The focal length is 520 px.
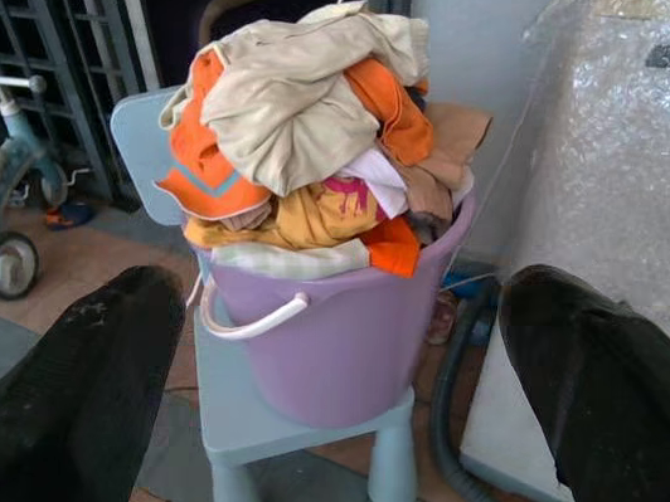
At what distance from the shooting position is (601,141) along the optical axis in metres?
0.470

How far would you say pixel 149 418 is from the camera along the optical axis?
8.3cm

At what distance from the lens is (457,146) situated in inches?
22.71

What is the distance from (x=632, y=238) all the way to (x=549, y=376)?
0.466 m

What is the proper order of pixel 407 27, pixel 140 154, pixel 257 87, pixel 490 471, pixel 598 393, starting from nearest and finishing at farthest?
pixel 598 393 → pixel 257 87 → pixel 407 27 → pixel 140 154 → pixel 490 471

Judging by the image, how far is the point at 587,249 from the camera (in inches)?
20.25

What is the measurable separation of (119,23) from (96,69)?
18.3cm

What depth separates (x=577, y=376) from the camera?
0.077 m

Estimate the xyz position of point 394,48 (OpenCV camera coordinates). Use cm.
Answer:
(6.1, -20.6, 53.1)

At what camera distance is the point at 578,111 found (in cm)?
47.7

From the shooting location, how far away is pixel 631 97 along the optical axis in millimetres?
443

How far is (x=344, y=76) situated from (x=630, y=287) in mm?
339

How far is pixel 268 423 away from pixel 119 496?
67.6 cm

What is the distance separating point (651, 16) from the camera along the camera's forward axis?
0.418 meters

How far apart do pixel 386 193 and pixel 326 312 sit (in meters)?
0.127

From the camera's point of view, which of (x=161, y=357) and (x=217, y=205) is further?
(x=217, y=205)

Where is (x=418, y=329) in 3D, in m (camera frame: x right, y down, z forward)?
(0.098, 0.092, 0.605)

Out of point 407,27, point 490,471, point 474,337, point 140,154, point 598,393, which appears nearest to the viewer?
point 598,393

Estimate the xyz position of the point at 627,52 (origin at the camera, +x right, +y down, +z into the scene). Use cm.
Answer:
(23.9, -16.3, 43.4)

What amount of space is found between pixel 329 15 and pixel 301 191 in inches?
9.16

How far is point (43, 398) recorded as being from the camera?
5.9cm

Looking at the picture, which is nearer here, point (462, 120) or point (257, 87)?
point (257, 87)
